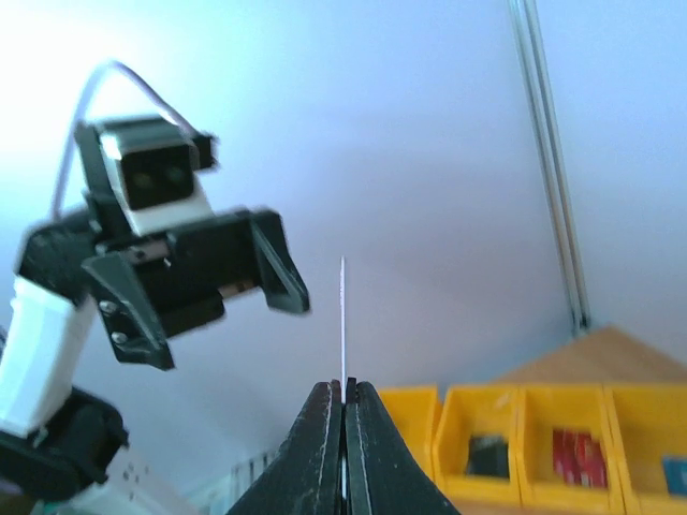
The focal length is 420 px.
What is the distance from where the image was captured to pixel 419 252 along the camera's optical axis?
0.805m

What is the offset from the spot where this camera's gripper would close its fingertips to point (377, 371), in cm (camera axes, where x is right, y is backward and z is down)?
(7.4, -76.5, 20.5)

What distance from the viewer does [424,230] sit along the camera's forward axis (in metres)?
0.795

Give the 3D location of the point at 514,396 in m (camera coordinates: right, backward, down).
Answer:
(0.286, -0.689, 0.234)

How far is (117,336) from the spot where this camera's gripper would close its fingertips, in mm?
191

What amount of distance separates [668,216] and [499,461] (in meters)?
0.457

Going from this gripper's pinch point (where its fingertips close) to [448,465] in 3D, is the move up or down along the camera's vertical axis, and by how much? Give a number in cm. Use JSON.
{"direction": "down", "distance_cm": 29.9}

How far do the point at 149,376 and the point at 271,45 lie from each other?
0.610m

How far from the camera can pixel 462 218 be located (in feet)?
2.637

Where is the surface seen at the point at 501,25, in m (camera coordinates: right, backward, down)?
(0.276, -0.715, -0.393)

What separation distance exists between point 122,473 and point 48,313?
8.51 inches

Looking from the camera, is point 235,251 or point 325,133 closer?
point 235,251

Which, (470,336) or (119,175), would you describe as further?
(470,336)

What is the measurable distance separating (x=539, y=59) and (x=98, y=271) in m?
0.775

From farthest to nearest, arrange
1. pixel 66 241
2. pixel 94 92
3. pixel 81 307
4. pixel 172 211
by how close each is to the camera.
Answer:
pixel 94 92, pixel 81 307, pixel 66 241, pixel 172 211

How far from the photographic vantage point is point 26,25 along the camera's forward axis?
58.3 centimetres

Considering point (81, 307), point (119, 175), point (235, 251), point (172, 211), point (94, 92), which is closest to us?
point (119, 175)

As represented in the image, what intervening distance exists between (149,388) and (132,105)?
497mm

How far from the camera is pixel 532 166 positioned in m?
0.803

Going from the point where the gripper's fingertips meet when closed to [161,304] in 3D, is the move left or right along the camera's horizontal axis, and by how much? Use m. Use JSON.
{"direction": "left", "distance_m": 0.112}

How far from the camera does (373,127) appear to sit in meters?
0.721

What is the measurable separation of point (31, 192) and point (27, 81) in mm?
162

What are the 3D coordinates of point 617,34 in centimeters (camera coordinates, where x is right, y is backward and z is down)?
(38.7, -58.3, -30.7)

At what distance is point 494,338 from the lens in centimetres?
89.7

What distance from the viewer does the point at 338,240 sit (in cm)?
76.6

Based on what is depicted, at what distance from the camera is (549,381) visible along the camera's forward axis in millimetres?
794

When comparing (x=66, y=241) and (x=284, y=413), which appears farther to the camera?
(x=284, y=413)
